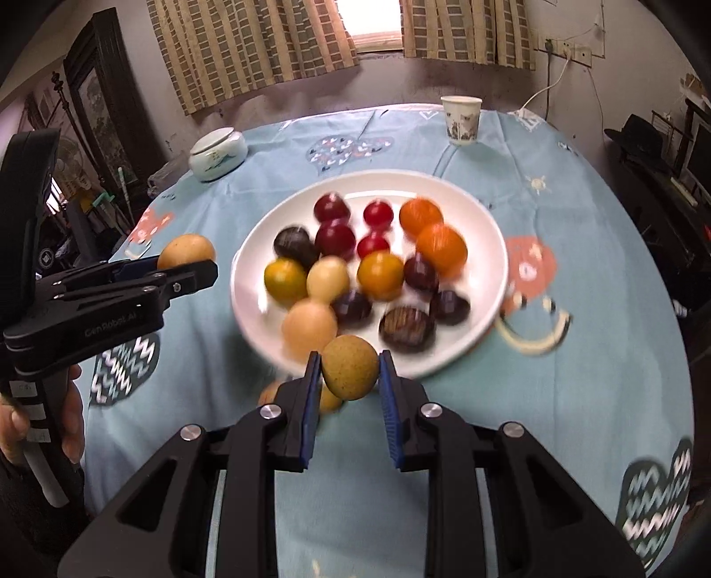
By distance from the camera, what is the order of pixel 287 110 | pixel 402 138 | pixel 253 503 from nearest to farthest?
pixel 253 503
pixel 402 138
pixel 287 110

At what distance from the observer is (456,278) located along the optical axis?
230 millimetres

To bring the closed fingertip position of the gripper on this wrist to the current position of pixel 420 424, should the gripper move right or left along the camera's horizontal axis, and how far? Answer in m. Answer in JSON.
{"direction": "right", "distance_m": 0.020}

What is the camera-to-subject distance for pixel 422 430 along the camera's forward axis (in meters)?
0.07

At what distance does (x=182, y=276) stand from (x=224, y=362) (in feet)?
0.40

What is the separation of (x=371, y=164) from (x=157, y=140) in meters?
1.62

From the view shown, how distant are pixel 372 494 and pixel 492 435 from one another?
122 millimetres

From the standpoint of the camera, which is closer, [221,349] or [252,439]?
[252,439]

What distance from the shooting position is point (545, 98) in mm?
650

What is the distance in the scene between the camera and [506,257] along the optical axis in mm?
199

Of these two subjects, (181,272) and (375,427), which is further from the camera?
(375,427)

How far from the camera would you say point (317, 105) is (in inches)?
38.39

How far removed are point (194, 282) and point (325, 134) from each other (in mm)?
494

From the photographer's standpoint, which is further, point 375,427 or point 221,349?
point 221,349

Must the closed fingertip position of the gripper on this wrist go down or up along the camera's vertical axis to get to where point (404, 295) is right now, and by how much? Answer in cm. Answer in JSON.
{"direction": "up", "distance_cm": 3.3}

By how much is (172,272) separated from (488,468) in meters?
0.17

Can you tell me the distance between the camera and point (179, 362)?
236 mm

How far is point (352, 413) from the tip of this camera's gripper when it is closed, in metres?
0.08

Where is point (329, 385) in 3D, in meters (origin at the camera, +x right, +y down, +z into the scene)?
(-0.010, 0.040, 0.112)

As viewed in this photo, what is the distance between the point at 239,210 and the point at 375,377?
1.207ft

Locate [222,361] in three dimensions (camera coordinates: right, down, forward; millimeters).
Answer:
(-122, 66, 230)

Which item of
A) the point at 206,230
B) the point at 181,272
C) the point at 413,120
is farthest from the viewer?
the point at 413,120

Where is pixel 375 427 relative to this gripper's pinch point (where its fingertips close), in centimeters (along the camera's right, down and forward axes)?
(1.5, 6.0, 4.6)

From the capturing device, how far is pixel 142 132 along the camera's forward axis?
1.04 meters

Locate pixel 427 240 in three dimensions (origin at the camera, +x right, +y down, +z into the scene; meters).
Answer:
(0.061, -0.041, 0.213)

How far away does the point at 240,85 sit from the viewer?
0.89m

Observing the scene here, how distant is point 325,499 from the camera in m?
0.15
